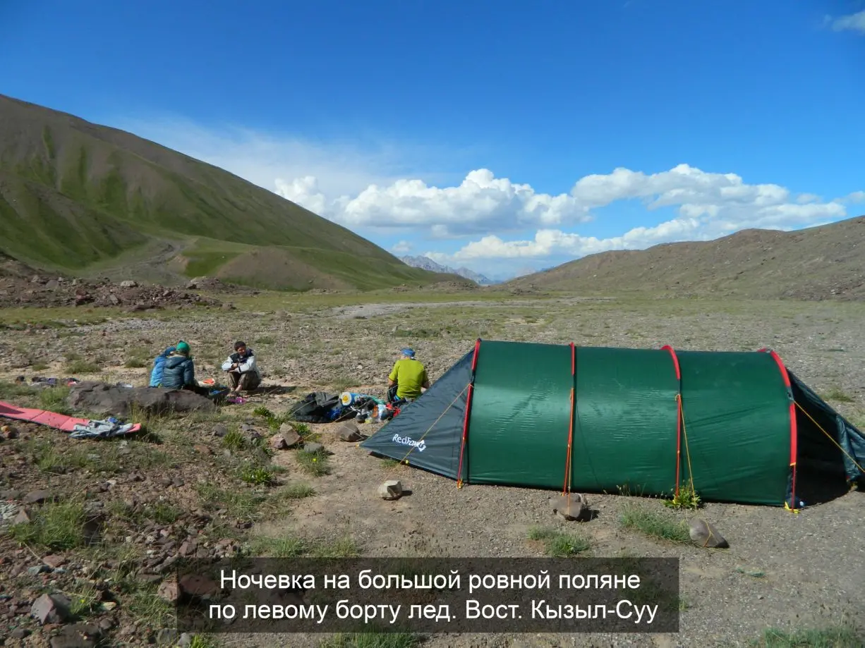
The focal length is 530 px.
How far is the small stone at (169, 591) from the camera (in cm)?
554.3
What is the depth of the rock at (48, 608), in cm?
489.8
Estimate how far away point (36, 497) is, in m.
6.699
